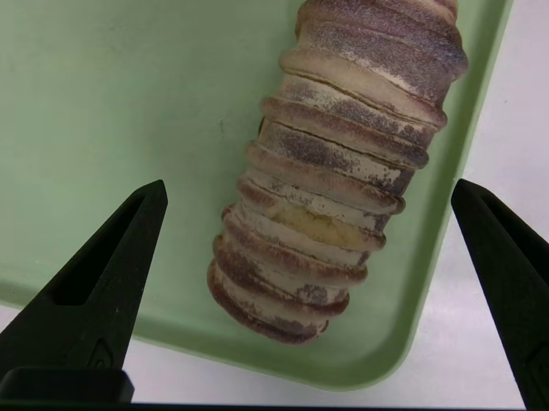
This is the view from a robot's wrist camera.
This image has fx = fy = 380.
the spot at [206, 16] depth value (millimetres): 172
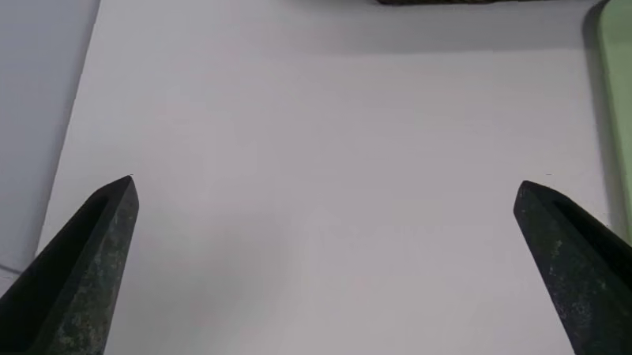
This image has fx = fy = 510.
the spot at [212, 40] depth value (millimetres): 450
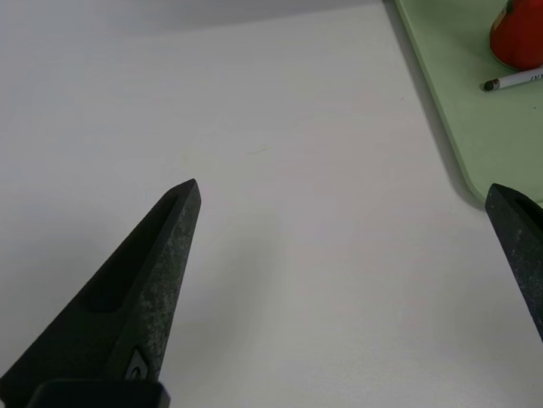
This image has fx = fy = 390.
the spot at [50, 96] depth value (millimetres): 333
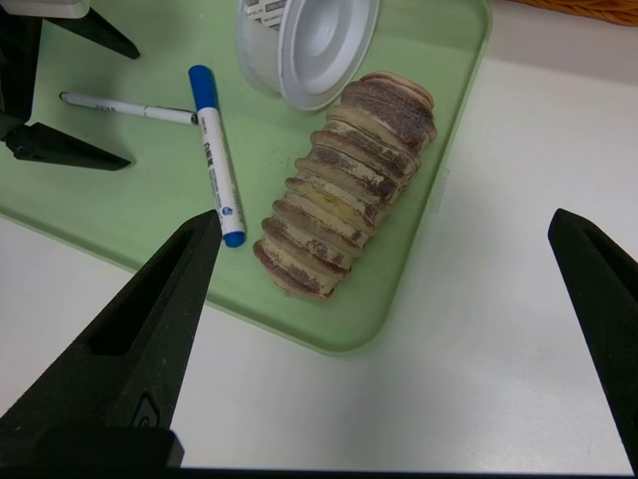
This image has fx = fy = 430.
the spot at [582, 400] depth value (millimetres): 235
